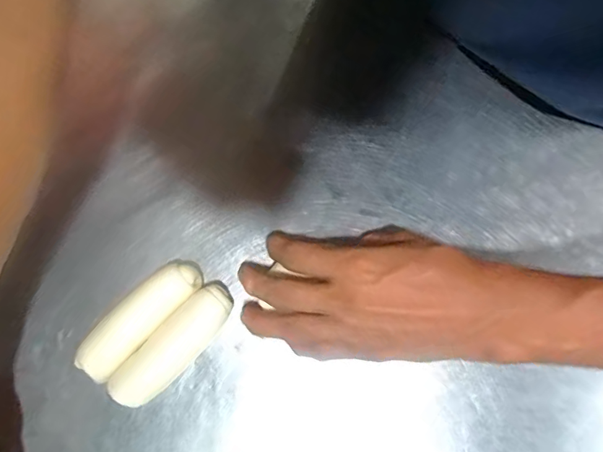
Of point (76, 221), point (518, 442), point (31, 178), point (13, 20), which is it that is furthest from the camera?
point (76, 221)

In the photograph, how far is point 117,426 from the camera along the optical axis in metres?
0.340

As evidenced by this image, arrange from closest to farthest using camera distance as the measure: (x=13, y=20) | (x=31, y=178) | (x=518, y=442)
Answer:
(x=13, y=20), (x=31, y=178), (x=518, y=442)

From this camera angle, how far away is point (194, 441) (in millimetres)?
341

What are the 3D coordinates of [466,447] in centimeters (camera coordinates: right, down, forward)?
(11.9, 16.0, 33.2)

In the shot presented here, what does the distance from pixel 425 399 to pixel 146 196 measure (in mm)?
273

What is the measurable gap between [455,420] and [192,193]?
269 millimetres

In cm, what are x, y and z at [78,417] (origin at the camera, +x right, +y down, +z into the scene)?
(-16.4, 14.1, 34.0)

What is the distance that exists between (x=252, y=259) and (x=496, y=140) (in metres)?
0.232

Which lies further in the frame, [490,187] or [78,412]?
[490,187]

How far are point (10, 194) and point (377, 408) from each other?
0.279 meters

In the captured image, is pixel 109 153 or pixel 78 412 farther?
pixel 109 153

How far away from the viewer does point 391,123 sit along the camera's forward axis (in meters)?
0.396

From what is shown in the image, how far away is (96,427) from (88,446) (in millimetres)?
14

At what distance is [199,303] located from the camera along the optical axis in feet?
1.124

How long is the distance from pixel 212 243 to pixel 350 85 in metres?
0.179

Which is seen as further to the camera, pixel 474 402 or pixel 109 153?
pixel 109 153

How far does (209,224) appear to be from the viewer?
1.247 ft

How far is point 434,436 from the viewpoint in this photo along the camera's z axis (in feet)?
1.098

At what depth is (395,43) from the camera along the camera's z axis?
1.295 ft

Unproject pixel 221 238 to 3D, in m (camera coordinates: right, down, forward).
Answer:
(-0.065, 0.010, 0.377)

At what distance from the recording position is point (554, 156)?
15.52 inches

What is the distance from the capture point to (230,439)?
13.44 inches
